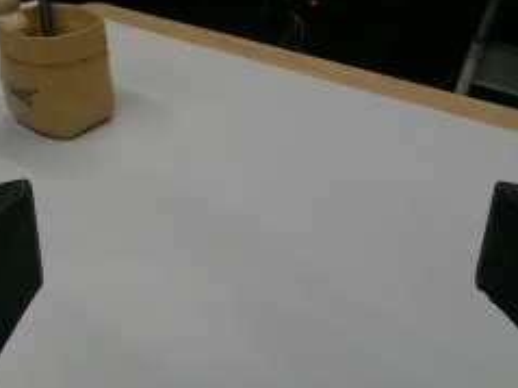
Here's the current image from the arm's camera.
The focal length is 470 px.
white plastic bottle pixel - no white plastic bottle visible
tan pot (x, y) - (55, 72)
